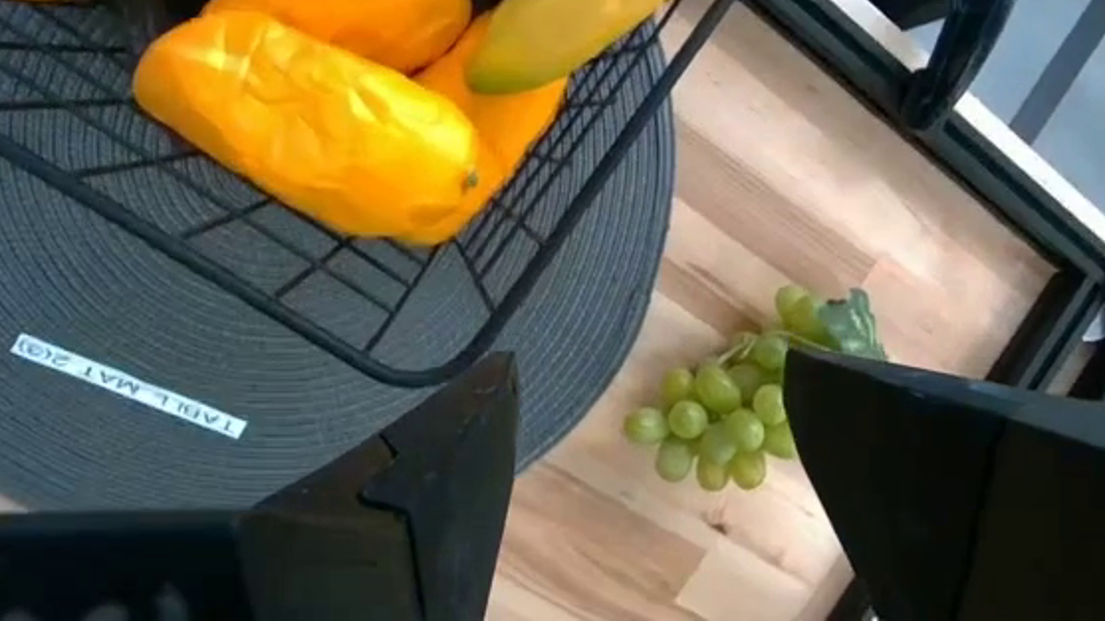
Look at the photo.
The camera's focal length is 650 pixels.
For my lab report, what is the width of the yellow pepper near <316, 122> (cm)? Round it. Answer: 5 centimetres
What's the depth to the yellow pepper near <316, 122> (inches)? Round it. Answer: 8 inches
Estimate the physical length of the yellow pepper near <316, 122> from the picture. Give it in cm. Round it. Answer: 11 centimetres
